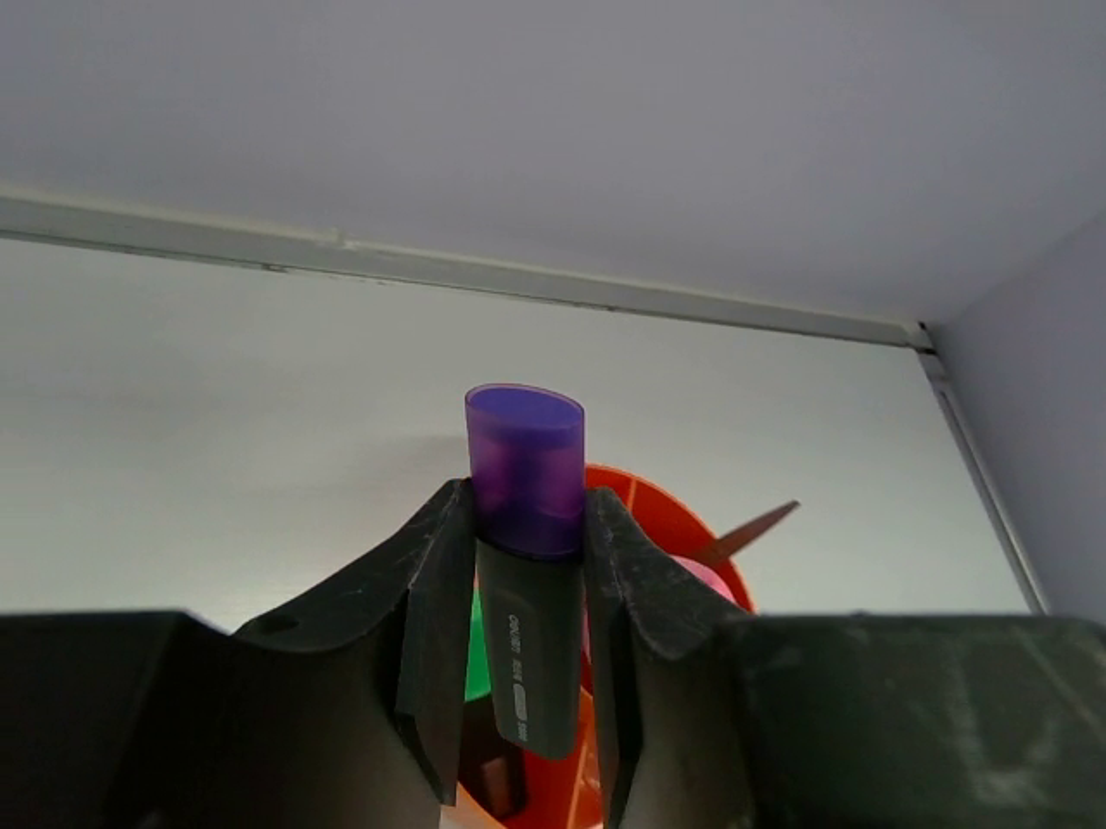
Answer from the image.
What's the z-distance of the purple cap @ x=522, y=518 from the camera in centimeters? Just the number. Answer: 13.6
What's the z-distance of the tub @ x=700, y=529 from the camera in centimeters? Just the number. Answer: 29.2
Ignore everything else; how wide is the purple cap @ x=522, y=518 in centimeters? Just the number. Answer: 2.2
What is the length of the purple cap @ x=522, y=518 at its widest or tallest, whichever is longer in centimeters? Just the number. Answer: 3.6
